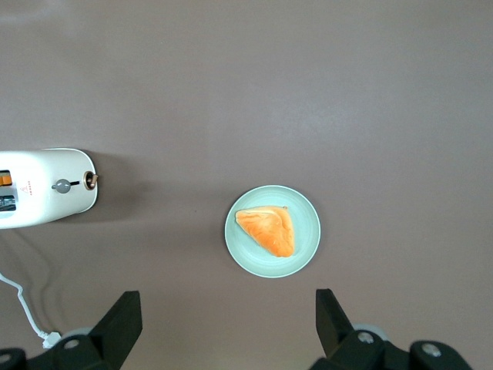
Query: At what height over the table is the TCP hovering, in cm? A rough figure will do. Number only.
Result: 48
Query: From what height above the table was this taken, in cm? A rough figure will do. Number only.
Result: 63
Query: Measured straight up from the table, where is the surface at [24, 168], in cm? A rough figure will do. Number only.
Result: 16
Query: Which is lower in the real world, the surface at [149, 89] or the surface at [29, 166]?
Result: surface at [149, 89]
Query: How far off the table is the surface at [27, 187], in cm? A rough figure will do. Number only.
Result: 16
